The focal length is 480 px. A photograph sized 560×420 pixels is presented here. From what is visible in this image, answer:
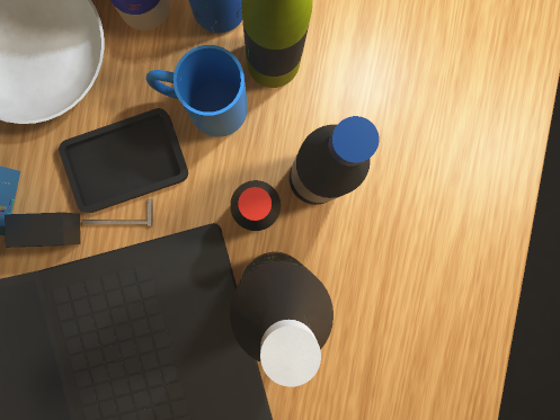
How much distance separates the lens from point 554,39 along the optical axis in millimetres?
561

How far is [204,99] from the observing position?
1.771 feet

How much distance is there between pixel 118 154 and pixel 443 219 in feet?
1.211

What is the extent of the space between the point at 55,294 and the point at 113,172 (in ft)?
0.486

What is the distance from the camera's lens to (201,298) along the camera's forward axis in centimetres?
52.3

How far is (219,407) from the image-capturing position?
0.519 m

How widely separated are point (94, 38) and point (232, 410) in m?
0.434

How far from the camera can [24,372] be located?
462 mm

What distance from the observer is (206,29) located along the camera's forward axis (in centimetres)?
54.0

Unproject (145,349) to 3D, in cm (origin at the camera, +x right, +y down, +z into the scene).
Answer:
(-14.7, 15.3, 51.7)

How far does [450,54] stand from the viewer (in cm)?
55.6

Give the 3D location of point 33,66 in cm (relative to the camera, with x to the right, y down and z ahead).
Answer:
(-27.9, -16.2, 53.4)

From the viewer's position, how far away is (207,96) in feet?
1.772

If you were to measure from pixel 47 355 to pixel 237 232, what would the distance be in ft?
0.790

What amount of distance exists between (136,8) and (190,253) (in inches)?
10.28

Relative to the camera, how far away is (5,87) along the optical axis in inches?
20.82

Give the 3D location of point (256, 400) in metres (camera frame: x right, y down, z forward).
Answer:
(-0.026, 0.207, 0.520)
